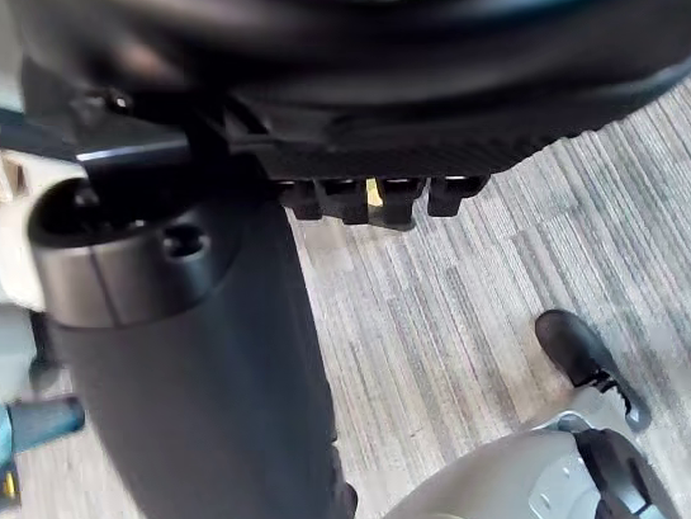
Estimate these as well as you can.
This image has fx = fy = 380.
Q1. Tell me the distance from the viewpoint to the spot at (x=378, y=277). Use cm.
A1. 71.7

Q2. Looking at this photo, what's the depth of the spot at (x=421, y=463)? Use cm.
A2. 64.6

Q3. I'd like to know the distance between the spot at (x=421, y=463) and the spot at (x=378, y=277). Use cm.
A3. 33.3

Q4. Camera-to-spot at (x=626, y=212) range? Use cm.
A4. 50.5

